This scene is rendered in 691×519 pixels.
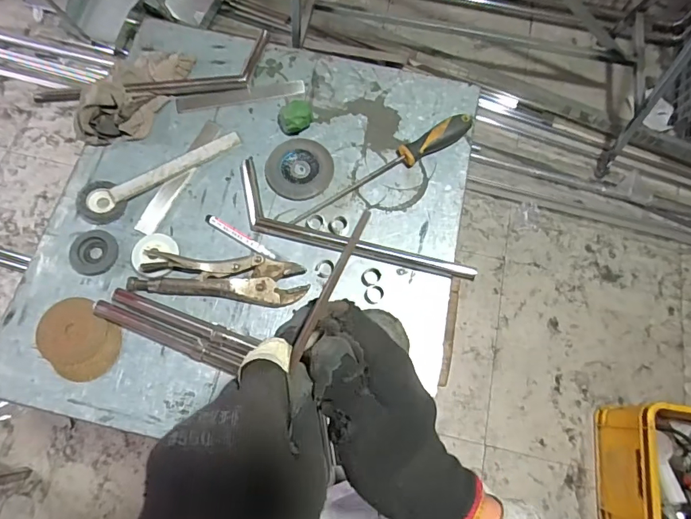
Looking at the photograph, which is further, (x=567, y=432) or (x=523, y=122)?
(x=523, y=122)

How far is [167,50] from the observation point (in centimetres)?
71.0

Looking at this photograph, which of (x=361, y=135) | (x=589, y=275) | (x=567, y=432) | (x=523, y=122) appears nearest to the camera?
(x=361, y=135)

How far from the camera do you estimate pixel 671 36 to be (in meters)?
1.896

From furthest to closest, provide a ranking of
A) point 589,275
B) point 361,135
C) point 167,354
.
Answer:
point 589,275 > point 361,135 > point 167,354

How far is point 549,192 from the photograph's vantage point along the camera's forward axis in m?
1.645

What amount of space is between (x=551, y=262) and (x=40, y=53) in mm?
2179

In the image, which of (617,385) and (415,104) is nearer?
(415,104)

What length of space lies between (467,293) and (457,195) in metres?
0.965

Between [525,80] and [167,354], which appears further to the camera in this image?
[525,80]

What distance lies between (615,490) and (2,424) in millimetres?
1814

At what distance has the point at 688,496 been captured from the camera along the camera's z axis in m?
1.224

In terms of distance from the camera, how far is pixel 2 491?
1.279m

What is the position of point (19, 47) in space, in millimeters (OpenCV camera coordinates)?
(-1365, -885, 1854)

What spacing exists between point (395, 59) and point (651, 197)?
110.9cm

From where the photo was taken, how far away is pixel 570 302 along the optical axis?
60.17 inches

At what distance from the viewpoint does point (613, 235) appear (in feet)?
5.325

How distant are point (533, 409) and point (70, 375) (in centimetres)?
130.6

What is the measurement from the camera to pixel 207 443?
22.4cm

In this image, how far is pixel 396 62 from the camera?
5.900 feet

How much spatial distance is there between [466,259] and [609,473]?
77.5 centimetres

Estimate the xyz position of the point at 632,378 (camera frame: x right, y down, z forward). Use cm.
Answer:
(93.9, 38.8, 145.2)

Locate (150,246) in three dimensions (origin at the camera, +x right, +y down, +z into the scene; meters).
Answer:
(-0.258, -0.017, 0.586)
